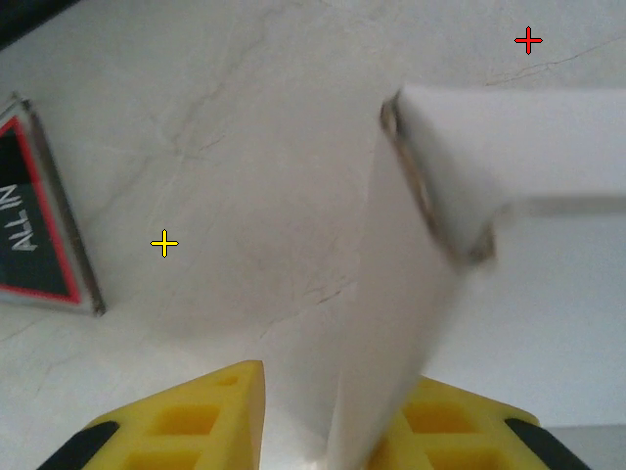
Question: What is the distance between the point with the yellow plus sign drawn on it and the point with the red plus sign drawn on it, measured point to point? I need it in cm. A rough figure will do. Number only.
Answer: 16

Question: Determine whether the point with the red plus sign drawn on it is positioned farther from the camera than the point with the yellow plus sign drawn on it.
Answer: yes

